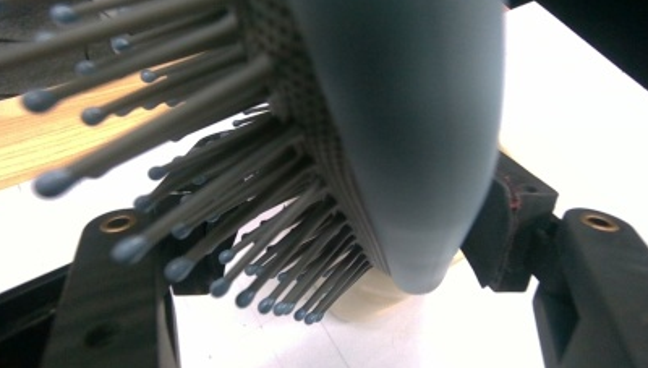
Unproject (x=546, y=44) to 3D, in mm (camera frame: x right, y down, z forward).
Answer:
(235, -147, 367)

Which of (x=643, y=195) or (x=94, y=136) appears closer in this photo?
(x=94, y=136)

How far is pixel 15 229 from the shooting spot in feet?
0.675

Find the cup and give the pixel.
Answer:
(368, 302)

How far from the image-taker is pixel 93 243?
0.067 meters

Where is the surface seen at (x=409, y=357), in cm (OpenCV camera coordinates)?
(4.8, 9.9, 20.0)

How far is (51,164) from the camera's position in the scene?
24.9cm

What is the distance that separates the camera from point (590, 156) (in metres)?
0.297

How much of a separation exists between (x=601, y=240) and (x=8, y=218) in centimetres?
28.2

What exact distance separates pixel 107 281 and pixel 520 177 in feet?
0.293

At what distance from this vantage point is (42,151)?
0.829 ft

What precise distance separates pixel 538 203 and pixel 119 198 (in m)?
0.231

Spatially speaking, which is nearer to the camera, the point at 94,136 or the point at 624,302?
the point at 624,302

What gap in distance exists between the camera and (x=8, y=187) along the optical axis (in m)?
0.235

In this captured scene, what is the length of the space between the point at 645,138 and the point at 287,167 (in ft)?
1.273

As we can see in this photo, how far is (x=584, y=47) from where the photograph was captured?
37.2 cm

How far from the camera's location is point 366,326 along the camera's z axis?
0.206 meters

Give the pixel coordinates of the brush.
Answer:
(400, 132)

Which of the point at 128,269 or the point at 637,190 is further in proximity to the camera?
the point at 637,190
